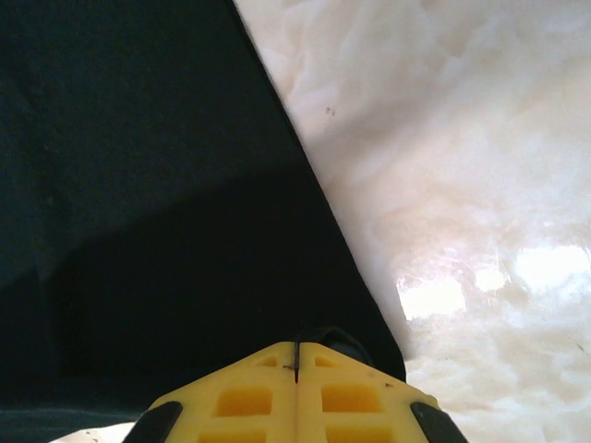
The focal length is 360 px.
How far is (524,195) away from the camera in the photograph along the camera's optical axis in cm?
12.5

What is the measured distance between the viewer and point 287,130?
0.473 ft

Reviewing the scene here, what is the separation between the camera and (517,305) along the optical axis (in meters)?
0.140

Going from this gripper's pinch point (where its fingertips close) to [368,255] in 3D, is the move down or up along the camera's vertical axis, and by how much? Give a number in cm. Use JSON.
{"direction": "up", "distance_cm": 2.3}

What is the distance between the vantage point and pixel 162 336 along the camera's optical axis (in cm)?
19.9

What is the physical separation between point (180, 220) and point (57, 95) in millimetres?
84

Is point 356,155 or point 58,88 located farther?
point 58,88

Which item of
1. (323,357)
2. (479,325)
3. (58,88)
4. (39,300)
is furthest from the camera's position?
(39,300)

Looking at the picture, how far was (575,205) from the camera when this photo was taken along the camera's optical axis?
0.122m

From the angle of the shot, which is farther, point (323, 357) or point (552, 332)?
point (552, 332)

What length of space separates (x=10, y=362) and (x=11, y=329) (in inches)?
0.94

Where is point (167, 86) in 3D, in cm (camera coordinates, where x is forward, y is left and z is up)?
(15.3, 5.4, 5.9)

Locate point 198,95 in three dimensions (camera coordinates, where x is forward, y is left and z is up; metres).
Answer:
(0.151, 0.041, 0.054)

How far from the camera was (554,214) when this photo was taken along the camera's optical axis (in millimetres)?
125

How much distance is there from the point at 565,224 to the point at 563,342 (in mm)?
49

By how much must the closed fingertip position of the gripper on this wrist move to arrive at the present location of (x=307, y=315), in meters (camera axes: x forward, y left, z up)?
(0.076, -0.005, -0.007)

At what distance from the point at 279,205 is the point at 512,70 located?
0.096 meters

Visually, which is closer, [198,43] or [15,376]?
[198,43]

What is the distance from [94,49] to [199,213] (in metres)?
0.085

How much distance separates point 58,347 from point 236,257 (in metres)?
0.147

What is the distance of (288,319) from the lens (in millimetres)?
173

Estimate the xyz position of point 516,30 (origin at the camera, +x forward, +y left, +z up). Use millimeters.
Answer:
(110, -68, 60)

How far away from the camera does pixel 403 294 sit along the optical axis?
15.4cm

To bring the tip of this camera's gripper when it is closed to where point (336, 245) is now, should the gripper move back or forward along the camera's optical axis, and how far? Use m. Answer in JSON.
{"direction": "forward", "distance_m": 0.062}

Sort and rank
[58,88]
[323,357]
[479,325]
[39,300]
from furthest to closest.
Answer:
1. [39,300]
2. [58,88]
3. [479,325]
4. [323,357]

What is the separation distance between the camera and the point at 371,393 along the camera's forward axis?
6.9cm

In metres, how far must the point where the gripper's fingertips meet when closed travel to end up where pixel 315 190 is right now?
0.075
